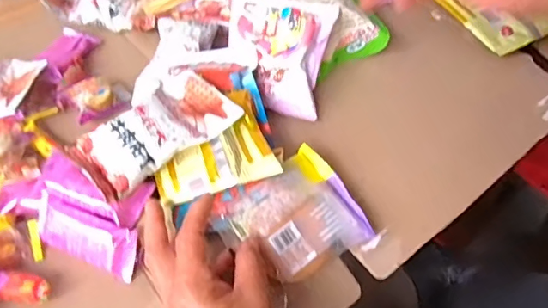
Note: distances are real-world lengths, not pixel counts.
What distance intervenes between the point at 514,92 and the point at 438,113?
0.09m

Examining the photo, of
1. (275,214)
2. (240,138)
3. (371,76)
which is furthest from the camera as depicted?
(371,76)

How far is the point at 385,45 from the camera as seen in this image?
1.815 ft

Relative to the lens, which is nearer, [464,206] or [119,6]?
[464,206]

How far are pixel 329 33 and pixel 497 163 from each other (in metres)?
0.21

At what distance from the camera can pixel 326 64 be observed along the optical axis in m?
0.55

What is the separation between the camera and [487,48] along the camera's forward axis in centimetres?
55.2

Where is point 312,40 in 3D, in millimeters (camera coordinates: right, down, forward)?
(39, -115, 500)

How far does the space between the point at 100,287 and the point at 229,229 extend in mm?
121

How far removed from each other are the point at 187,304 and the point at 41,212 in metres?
0.18

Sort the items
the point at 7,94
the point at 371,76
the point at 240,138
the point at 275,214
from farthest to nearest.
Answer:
the point at 371,76
the point at 7,94
the point at 240,138
the point at 275,214

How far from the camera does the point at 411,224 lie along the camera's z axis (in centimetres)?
44.5

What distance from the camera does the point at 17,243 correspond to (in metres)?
0.41

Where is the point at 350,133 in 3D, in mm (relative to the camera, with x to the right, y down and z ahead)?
(79, -21, 507)

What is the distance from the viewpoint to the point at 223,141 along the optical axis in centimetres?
43.0

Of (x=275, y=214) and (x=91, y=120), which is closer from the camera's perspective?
(x=275, y=214)

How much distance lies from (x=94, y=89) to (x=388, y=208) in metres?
0.32

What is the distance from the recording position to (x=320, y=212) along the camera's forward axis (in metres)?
0.41

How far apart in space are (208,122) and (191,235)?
0.403ft

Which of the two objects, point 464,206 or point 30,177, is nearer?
point 30,177

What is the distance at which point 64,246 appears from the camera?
40.5 cm

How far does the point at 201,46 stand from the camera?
53.8 centimetres

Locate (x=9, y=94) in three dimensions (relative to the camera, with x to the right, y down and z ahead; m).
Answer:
(-0.264, -0.060, 0.495)
